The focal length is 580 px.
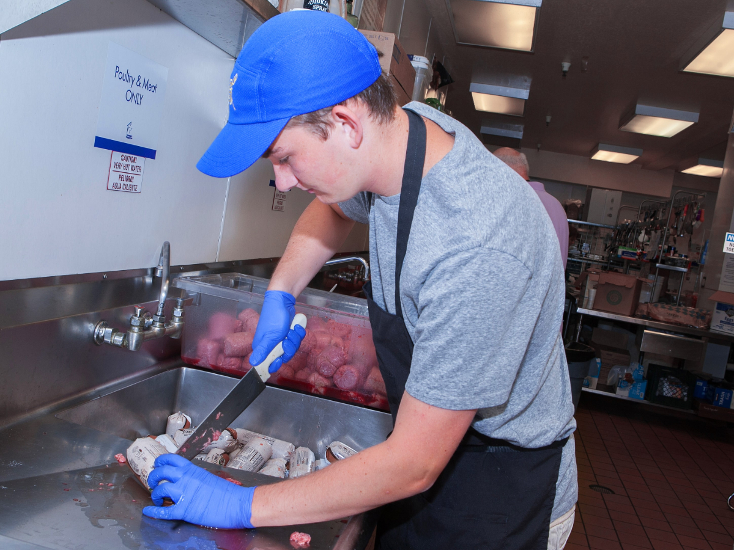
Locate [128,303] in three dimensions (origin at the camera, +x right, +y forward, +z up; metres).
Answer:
(-0.75, 1.79, -0.09)

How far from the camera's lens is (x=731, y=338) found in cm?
558

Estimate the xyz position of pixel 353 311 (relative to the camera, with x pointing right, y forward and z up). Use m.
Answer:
(-0.05, 2.21, -0.14)

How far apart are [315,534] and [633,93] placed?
7.18 m

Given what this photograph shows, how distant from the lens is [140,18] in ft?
5.34

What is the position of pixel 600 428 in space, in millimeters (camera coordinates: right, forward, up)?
(2135, 5490, -1407)

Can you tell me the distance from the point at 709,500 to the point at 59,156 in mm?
4599

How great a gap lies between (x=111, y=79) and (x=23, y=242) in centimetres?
51

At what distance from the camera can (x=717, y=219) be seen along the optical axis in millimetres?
7405

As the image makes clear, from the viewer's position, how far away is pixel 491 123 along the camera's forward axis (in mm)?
9547

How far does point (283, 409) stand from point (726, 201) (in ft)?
23.3

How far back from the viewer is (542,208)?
106 centimetres

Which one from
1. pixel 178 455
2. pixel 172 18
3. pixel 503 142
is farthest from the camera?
pixel 503 142

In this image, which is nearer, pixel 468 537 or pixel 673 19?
pixel 468 537

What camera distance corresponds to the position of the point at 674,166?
11.7 meters

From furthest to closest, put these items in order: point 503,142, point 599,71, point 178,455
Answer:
point 503,142 → point 599,71 → point 178,455

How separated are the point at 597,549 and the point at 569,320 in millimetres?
3031

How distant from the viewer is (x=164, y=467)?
1043 millimetres

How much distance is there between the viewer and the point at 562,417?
1.16 metres

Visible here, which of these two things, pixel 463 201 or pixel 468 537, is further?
pixel 468 537

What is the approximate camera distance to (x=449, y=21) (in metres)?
5.21

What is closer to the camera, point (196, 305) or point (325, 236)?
point (325, 236)

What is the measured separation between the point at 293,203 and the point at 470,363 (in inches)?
95.5
